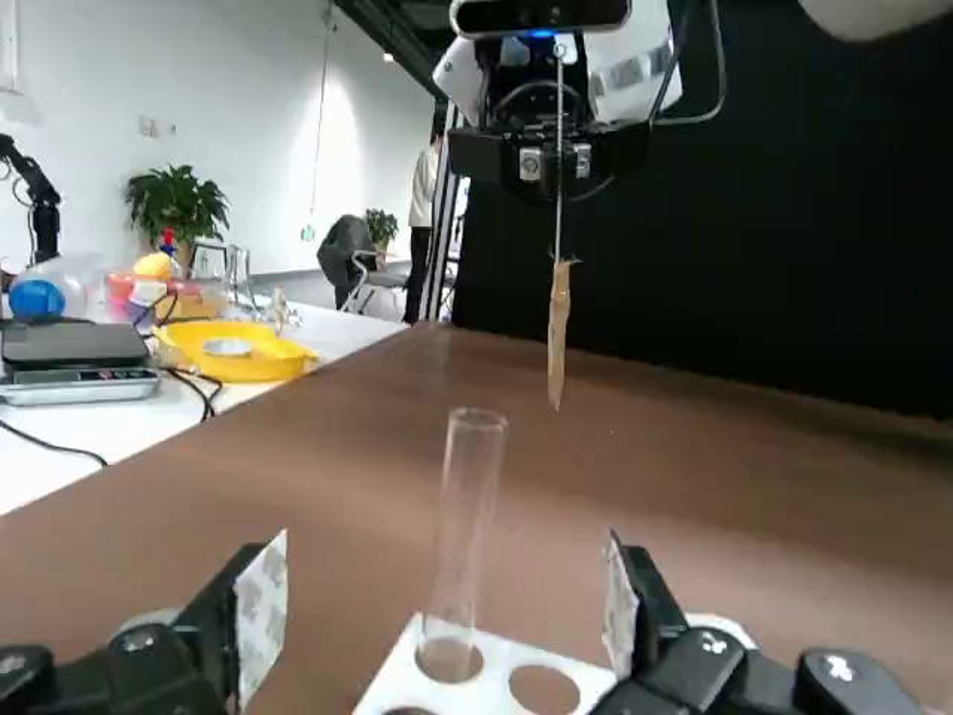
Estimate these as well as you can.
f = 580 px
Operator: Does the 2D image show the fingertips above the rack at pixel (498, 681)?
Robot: Yes.
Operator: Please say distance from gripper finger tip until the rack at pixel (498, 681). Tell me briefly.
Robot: 5.7 centimetres away.
